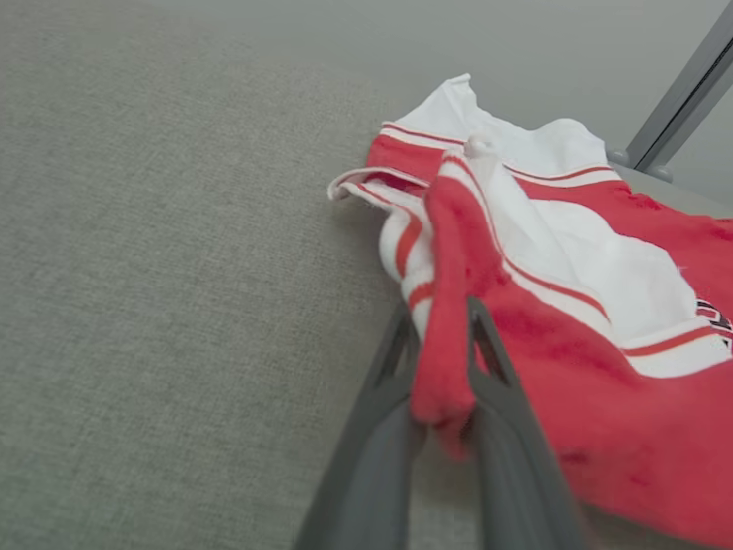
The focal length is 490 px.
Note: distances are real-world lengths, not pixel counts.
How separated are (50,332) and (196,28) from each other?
25.6 centimetres

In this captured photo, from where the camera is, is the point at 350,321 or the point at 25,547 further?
the point at 350,321

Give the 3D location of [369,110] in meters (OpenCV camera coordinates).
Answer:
(0.002, -0.105, 0.317)

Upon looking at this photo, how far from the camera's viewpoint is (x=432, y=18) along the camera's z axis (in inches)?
22.99

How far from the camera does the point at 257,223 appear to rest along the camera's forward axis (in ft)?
0.741

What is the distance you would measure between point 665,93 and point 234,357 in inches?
24.50

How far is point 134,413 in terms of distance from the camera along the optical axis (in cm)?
16.4

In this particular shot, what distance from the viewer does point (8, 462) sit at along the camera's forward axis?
0.151 metres

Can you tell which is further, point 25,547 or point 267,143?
point 267,143

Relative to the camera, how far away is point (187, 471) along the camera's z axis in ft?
0.510

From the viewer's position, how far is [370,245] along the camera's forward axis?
8.98 inches

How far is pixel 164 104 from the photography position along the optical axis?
275 millimetres

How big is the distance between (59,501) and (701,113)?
715 millimetres

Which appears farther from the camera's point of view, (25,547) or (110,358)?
(110,358)

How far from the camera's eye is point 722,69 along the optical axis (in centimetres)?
52.6

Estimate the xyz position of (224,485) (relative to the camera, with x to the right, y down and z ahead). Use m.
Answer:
(-0.042, 0.063, 0.154)

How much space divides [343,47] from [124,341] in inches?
22.12
